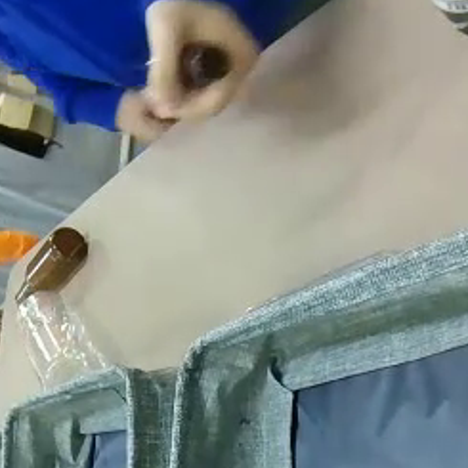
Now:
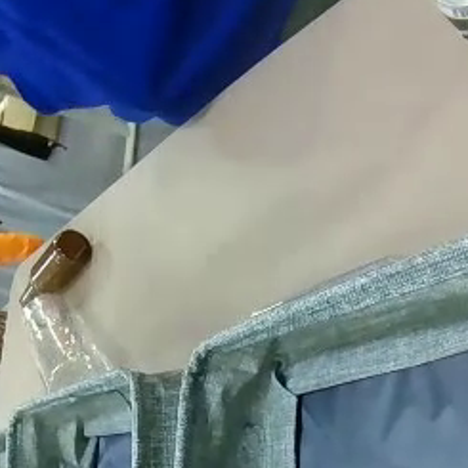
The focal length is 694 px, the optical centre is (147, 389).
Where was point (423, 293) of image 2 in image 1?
[418, 287]
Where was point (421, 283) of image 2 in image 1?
[416, 278]
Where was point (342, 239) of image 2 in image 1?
[338, 235]
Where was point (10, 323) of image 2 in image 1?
[6, 322]
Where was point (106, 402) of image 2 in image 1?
[101, 399]
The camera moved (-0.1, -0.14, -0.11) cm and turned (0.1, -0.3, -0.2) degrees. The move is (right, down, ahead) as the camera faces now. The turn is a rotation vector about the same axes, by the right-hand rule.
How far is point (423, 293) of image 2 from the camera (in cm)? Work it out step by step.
Match in image 1: (418, 287)
Lens distortion: too large to triangulate
Estimated depth ≈ 33.8 cm
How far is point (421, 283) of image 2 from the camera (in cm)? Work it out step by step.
Match in image 1: (416, 278)
Lens distortion: too large to triangulate
Estimated depth ≈ 33.3 cm
